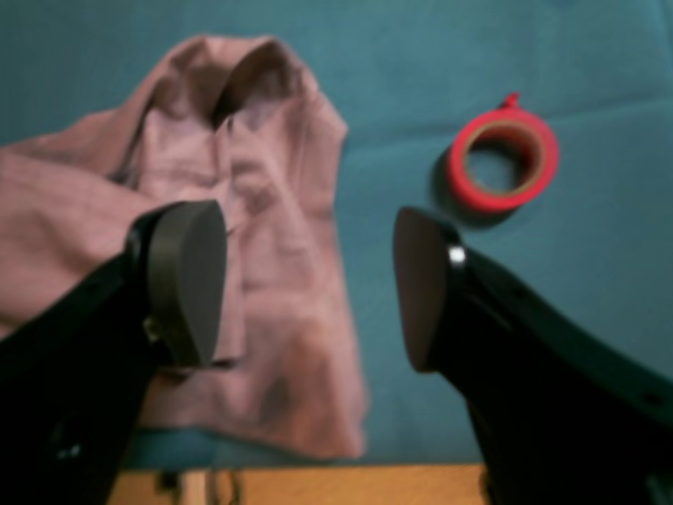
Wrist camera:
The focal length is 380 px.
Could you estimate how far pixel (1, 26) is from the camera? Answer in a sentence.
In camera coordinates, pixel (1, 26) has a depth of 24.0 cm.

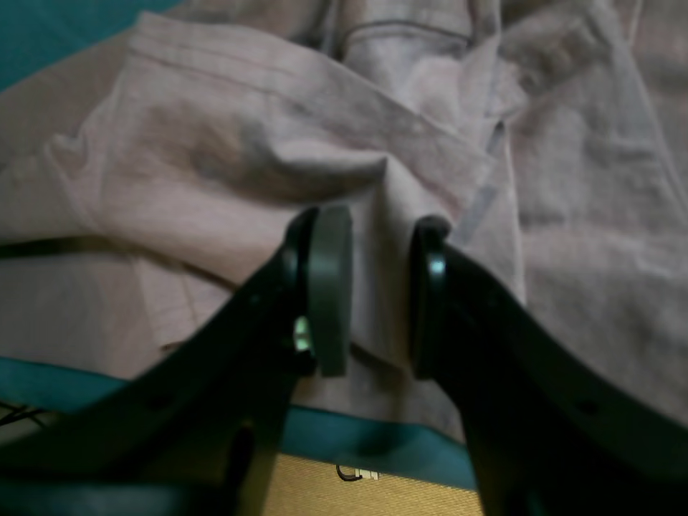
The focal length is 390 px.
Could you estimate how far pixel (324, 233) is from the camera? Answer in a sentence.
In camera coordinates, pixel (324, 233) has a depth of 9.2 cm.

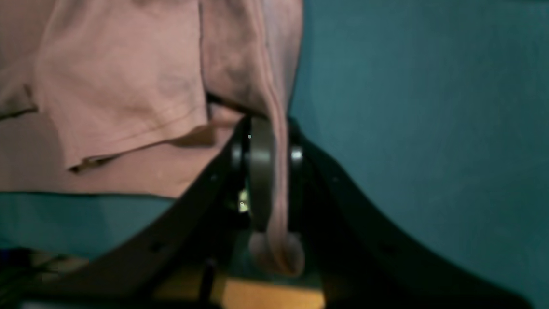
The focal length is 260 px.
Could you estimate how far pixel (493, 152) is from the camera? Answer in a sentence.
In camera coordinates, pixel (493, 152) has a depth of 9.8 cm.

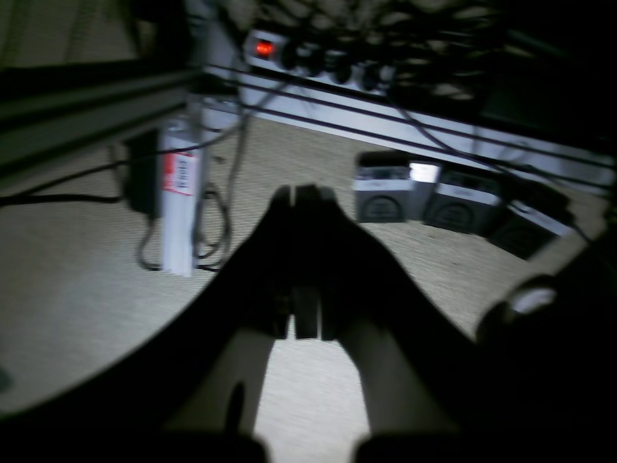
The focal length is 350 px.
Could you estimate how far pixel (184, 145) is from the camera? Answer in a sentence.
In camera coordinates, pixel (184, 145) has a depth of 56.9 cm.

